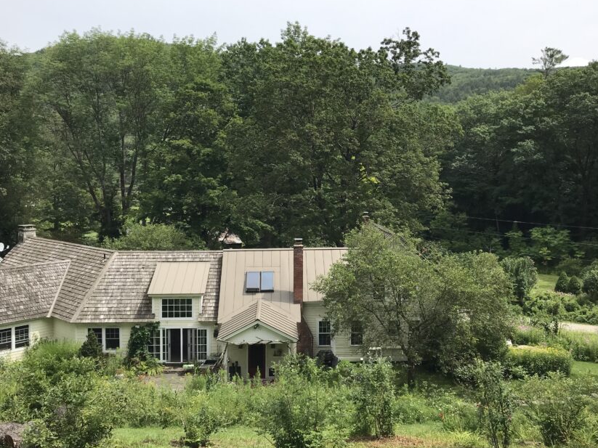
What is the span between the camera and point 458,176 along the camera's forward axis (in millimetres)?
60192

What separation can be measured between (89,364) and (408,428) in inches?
449

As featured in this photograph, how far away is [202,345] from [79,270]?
7.49 meters

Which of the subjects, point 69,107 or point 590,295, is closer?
point 590,295

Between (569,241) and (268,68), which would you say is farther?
(569,241)

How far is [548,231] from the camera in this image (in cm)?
5133

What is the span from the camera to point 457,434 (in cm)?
1423

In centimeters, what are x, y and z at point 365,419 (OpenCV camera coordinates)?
(169, 500, 1438)

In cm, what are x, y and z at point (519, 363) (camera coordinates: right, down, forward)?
(954, 602, 2417)

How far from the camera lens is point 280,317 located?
2485 cm

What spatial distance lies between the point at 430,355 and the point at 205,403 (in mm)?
10588

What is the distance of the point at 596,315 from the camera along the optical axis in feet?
110

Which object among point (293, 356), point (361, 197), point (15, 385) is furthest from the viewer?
point (361, 197)

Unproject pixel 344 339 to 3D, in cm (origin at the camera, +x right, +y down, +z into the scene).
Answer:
(209, 535, 2599)

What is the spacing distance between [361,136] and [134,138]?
21052 millimetres

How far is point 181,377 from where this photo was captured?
2402 cm

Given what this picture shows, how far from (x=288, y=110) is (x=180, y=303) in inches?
656

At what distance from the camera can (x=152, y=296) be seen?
25.9m

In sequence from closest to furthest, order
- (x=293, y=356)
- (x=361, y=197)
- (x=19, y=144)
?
(x=293, y=356), (x=361, y=197), (x=19, y=144)

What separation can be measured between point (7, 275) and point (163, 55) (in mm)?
25854

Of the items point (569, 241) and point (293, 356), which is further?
point (569, 241)

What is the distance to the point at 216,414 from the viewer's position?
52.0ft

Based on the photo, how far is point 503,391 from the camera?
40.5 ft
